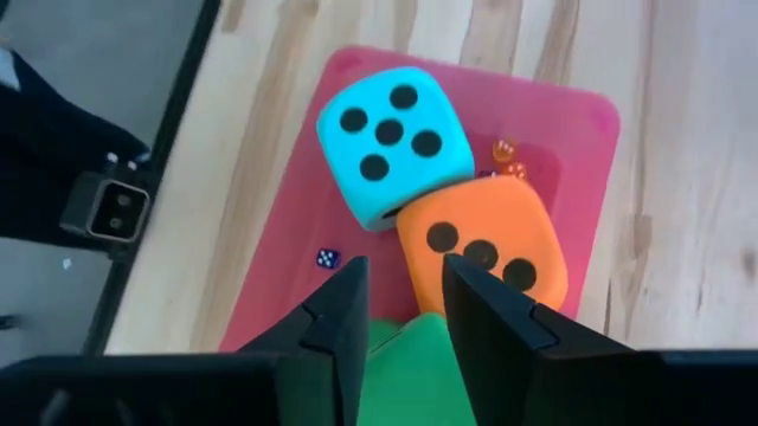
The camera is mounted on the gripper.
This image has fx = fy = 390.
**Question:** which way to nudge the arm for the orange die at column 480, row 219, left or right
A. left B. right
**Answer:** B

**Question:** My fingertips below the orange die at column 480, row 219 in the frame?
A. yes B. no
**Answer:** A

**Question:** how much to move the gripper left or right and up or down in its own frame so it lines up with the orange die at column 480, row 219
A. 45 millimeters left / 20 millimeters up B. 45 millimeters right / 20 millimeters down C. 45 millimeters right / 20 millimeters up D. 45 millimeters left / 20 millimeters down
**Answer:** B

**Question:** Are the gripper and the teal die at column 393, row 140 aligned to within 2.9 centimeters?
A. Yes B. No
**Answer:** A

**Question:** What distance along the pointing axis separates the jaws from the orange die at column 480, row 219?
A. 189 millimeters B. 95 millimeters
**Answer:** B

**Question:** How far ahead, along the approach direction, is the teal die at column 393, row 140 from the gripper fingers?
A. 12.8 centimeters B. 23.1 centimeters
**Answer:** A

